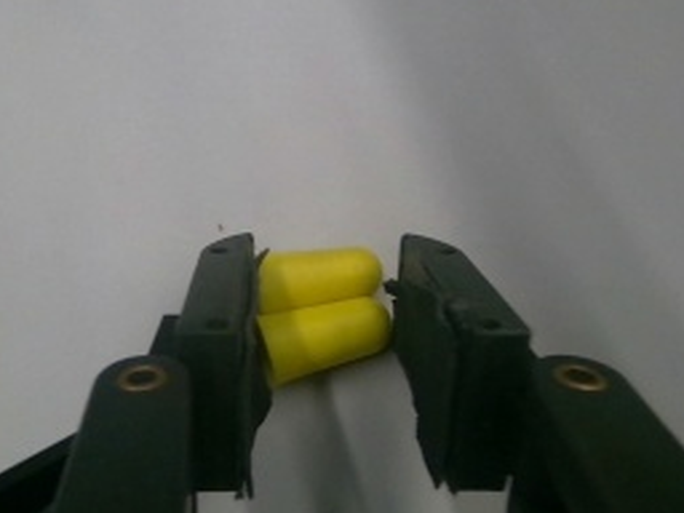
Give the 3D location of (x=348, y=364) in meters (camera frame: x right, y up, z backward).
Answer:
(0.001, -0.020, -0.111)

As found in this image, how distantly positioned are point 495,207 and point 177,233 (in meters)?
0.069

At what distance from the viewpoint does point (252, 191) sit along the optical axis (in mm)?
126

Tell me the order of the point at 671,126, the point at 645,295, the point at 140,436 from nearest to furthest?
1. the point at 140,436
2. the point at 645,295
3. the point at 671,126

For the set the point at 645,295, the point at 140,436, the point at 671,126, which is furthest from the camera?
the point at 671,126

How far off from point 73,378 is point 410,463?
0.207 ft

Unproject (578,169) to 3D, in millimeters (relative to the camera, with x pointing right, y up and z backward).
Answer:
(53, 20, -137)

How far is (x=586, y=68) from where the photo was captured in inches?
5.98

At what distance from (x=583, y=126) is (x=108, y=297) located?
114mm

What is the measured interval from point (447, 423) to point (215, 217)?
69 millimetres

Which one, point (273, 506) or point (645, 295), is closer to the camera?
point (273, 506)

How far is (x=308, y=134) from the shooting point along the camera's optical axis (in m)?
0.135

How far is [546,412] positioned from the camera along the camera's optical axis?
6.4cm

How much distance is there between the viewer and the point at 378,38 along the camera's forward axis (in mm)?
151

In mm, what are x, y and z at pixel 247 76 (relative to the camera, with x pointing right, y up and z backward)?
(-24, 45, -142)

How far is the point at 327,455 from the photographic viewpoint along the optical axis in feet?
0.337

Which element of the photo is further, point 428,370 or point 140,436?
point 428,370

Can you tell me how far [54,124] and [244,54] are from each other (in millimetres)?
50

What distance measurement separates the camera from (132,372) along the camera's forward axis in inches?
2.52

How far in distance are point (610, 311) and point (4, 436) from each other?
0.117m

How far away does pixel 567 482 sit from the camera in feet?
0.193

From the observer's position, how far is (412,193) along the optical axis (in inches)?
5.11
